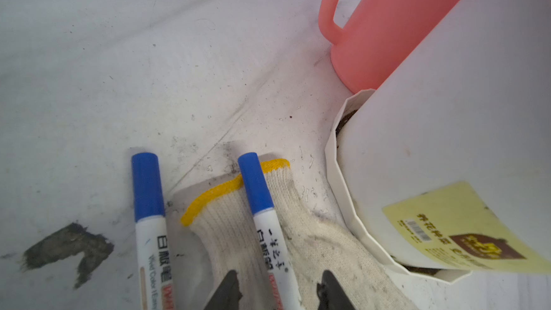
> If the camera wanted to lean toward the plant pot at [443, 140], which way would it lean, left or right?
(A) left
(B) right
(B)
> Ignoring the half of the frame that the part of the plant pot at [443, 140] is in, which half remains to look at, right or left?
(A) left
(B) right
(A)
